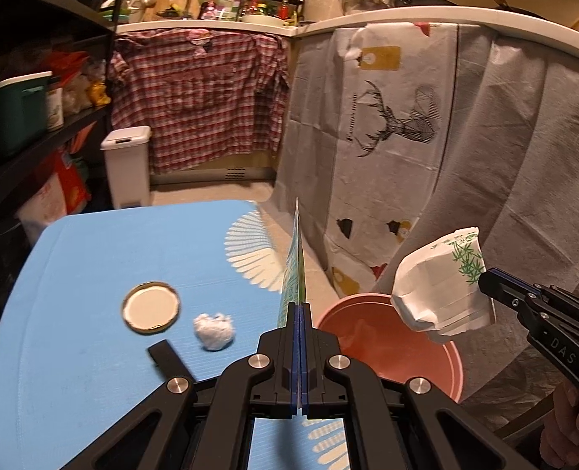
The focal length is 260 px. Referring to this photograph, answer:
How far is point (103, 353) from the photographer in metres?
0.21

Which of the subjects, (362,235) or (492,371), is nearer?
(492,371)

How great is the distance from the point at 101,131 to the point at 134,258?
904 mm

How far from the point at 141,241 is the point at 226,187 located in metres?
0.95

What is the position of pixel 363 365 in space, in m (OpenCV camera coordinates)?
(0.023, 0.042, 0.073)

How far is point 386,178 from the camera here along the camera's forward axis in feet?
1.77

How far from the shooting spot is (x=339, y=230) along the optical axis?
0.72m

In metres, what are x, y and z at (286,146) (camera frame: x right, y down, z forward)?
(-0.015, -0.387, 1.086)

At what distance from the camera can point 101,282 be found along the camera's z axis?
0.957ft

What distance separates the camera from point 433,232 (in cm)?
39.6

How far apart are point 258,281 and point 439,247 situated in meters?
0.24

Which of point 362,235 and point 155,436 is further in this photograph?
point 362,235

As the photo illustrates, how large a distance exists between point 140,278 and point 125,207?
785mm

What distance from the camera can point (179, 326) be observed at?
270mm

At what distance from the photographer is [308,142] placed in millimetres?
904

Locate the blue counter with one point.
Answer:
[68, 308]

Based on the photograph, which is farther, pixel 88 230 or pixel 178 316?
pixel 88 230

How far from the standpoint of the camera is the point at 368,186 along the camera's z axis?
586 millimetres
